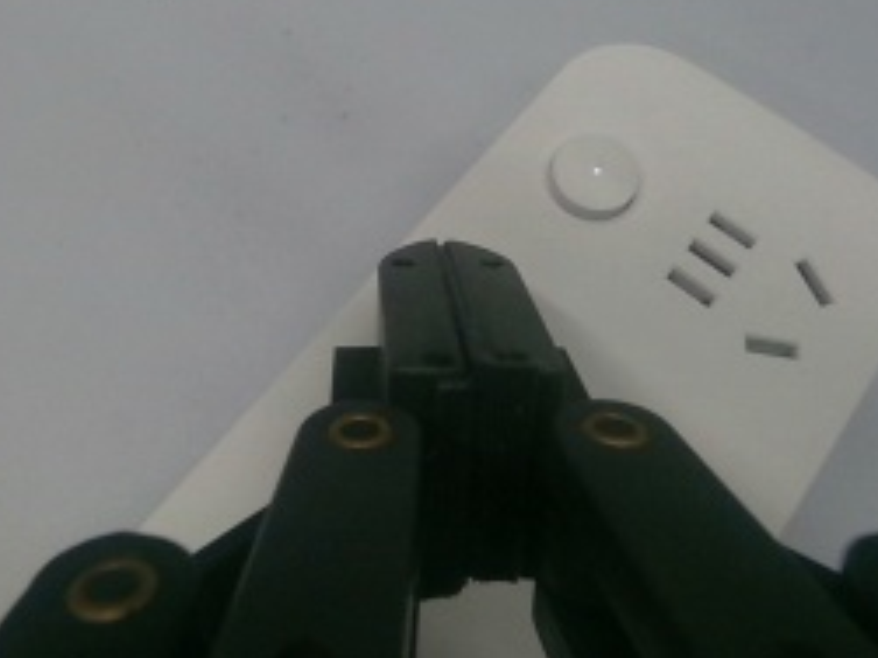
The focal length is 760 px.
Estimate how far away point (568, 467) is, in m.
0.066
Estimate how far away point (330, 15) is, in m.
0.173
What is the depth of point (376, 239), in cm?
15.1
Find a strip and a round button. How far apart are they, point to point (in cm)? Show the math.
Strip: at (732, 295), depth: about 11.4 cm
Round button: at (596, 173), depth: about 12.1 cm
Gap in the image plane: about 2.7 cm
Depth gap = 12.1 - 11.4 = 0.7 cm
Straight-line distance = sqrt(gap in the image plane^2 + depth gap^2) = sqrt(2.7^2 + 0.7^2) = 2.8 cm
